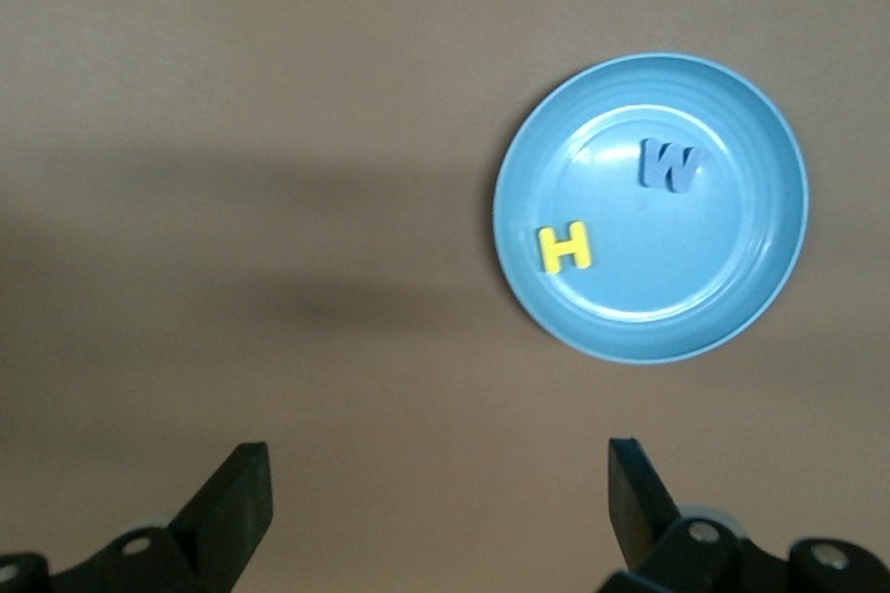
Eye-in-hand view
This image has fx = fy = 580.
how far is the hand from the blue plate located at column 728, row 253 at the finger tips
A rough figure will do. Around 29 cm to the blue plate located at column 728, row 253.
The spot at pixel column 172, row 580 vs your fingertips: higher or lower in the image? The spot at pixel column 172, row 580 is lower in the image.
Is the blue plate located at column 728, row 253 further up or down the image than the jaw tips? In the image, the blue plate located at column 728, row 253 appears further up.
